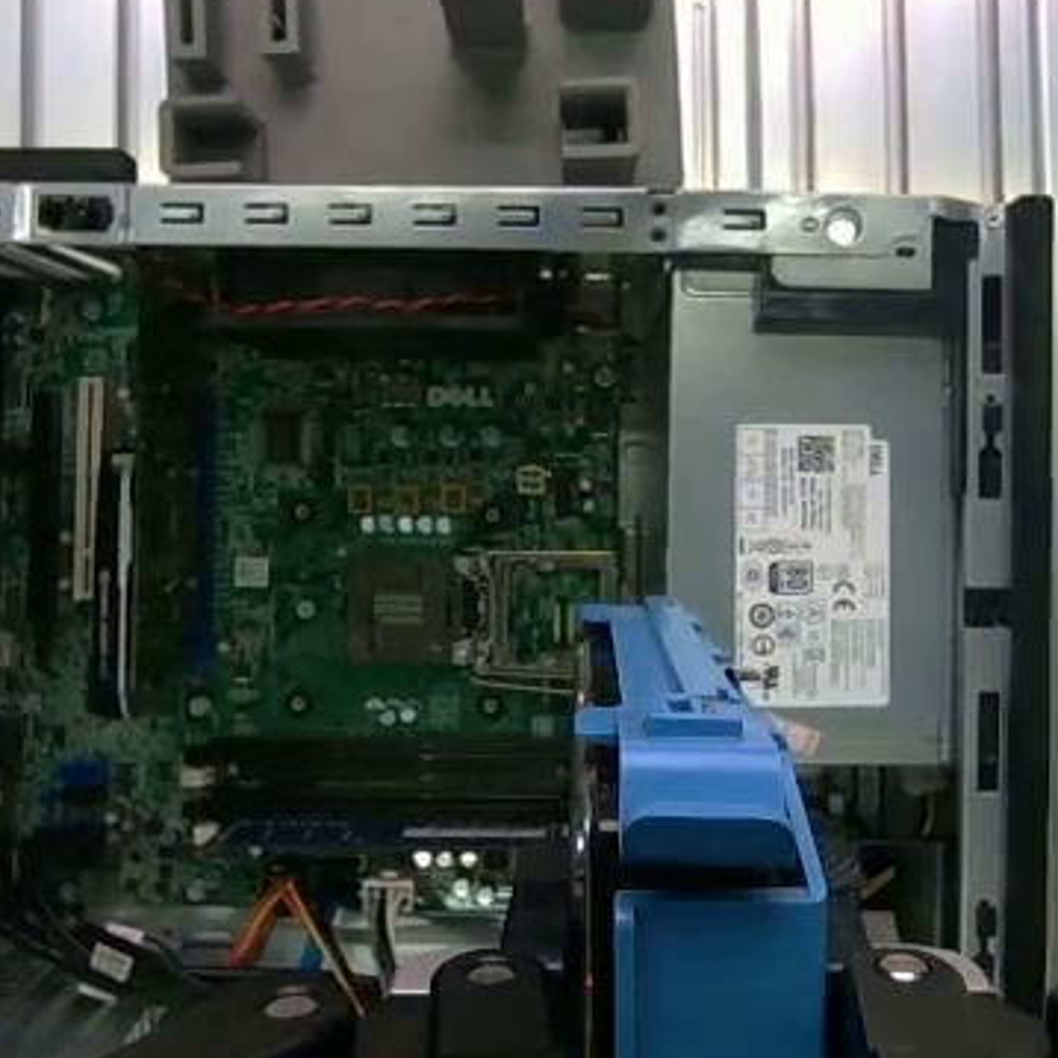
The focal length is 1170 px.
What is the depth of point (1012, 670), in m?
0.31
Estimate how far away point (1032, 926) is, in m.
0.31
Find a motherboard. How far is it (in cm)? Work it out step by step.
Position in the image: (307, 546)
Edge pixels: (3, 584), (610, 600)
Apparent size = √((610 - 3)² + (600 - 584)²) = 607 px
Actual size ≈ 23.8 cm
Distance = focal length × actual size / apparent size = 1170 × 23.8 / 607 = 45.9 cm
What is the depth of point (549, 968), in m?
0.12
